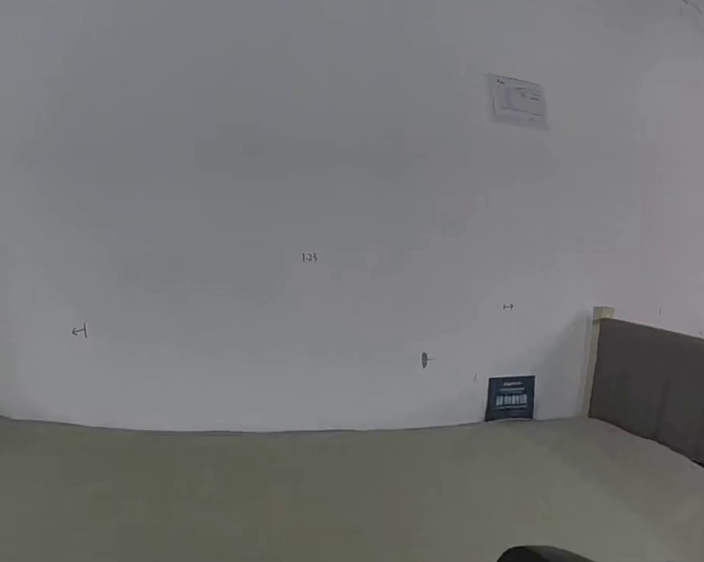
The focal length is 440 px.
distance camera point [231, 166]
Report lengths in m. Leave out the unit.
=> 1.114
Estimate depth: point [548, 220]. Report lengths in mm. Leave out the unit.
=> 1331
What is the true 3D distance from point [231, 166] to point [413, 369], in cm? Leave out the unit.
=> 75.1
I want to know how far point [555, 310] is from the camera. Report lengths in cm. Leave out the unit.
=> 134.4
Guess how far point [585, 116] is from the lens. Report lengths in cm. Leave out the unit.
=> 136.4
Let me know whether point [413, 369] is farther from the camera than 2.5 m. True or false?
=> False.
